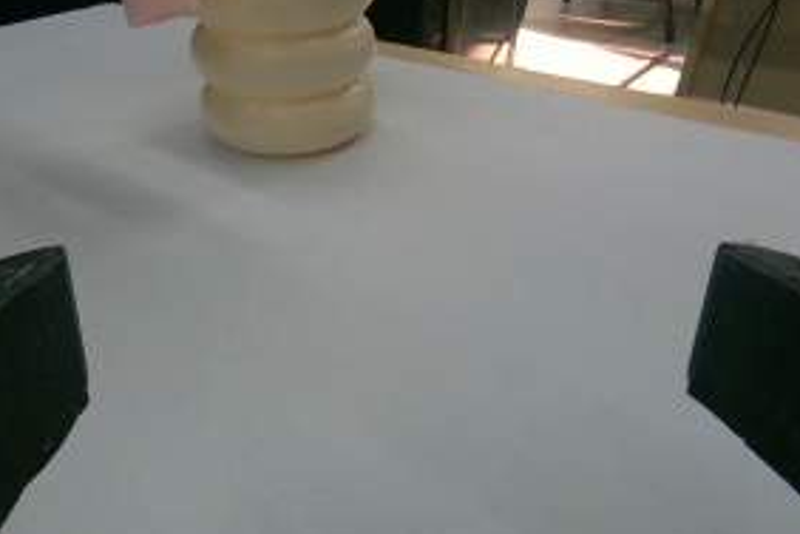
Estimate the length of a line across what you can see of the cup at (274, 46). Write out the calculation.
Real size ≈ 9.8 cm
Edge pixels: (191, 46), (375, 46)
Size in the image = 375 - 191 = 184 px
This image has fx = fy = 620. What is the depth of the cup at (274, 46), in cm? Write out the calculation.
Distance from the camera = focal length × real size / size in the image = 620 × 9.8 / 184 = 33.0 cm
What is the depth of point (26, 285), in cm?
7.6
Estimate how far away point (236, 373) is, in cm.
20.7
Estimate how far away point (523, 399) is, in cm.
19.4
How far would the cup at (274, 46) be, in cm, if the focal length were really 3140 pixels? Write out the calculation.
Distance from the camera = focal length × real size / size in the image = 3140 × 9.8 / 184 = 167.2 cm
